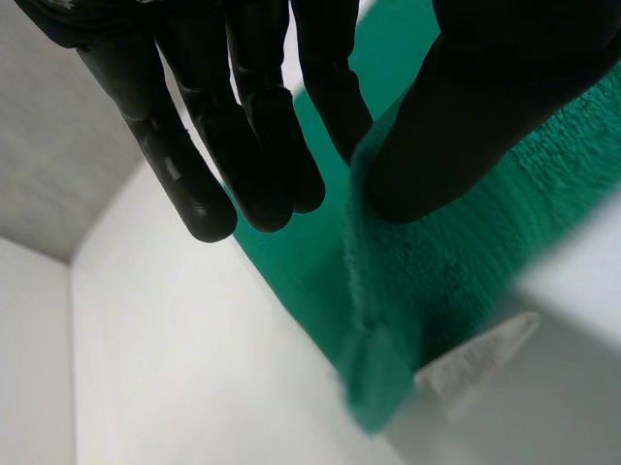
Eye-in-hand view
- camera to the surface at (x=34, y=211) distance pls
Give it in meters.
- 0.621 m
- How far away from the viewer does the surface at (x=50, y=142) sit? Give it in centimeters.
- 59.6 cm
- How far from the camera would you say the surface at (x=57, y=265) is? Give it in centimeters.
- 63.5 cm
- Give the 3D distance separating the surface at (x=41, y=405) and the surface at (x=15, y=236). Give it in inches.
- 13.9 in
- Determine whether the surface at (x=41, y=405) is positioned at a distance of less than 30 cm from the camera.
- no
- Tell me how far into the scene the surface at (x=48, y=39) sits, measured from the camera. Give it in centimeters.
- 54.6 cm
